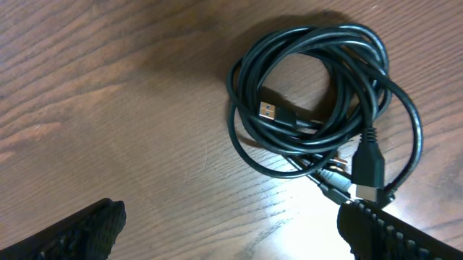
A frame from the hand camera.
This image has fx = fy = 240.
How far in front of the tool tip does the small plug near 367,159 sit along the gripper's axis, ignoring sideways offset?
0.067 m more.
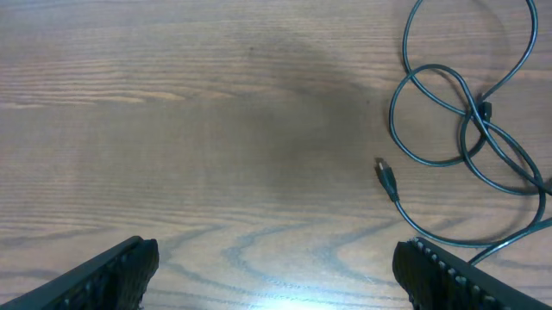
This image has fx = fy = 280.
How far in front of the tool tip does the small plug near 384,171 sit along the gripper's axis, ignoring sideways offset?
0.237 m more.
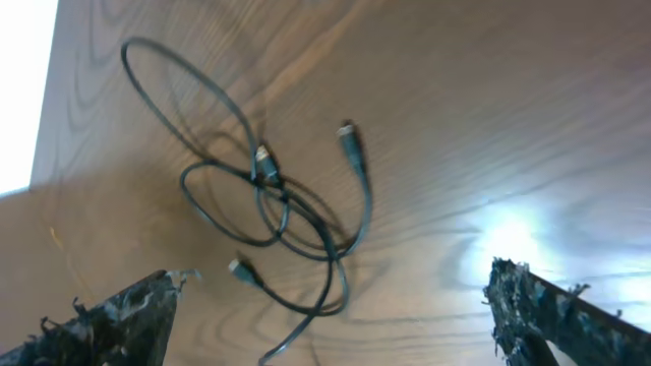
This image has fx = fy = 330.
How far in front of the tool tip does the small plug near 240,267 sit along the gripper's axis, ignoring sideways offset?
0.271 m more.
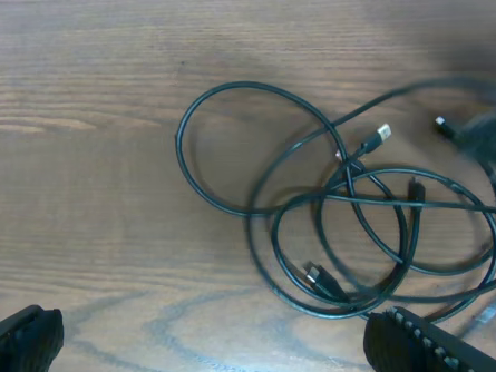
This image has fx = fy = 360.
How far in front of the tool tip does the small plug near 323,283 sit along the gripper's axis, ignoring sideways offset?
0.203 m more.
